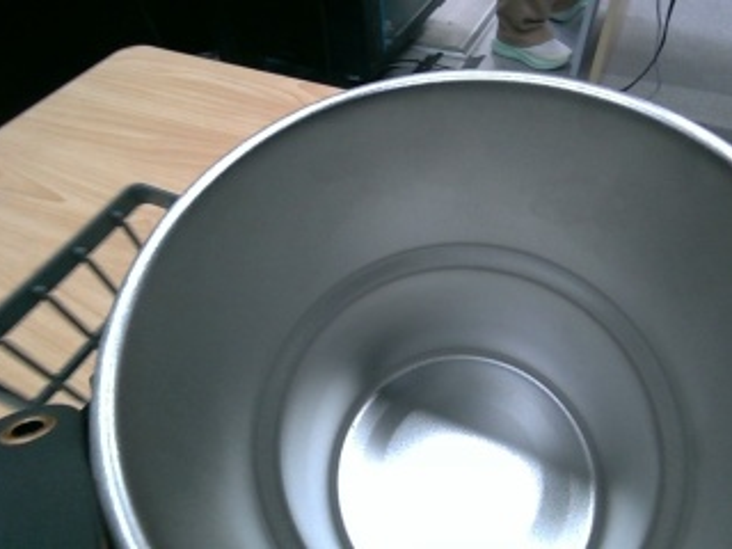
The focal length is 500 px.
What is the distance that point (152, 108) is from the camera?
1.420 feet

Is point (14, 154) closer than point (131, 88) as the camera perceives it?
Yes

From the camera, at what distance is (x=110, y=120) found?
0.429m

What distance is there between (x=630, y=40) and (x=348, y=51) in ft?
2.795

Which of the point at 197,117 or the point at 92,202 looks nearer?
the point at 92,202

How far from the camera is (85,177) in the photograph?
384 millimetres

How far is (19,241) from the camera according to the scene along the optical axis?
13.72 inches

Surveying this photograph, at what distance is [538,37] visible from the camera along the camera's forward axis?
1.483m

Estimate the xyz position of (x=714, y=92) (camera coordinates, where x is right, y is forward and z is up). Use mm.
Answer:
(990, 1339, 517)

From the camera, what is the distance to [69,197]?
1.221ft

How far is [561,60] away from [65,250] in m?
1.590

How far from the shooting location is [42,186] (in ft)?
1.256

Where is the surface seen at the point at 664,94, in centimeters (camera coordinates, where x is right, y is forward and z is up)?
(85.1, 135.5, 51.2)

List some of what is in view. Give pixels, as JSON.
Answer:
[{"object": "steel cup", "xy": [486, 332]}]

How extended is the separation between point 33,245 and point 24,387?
0.366 feet

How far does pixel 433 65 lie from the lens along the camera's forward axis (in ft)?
5.095

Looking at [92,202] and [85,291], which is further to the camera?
[92,202]

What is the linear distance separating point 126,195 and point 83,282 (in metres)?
0.143
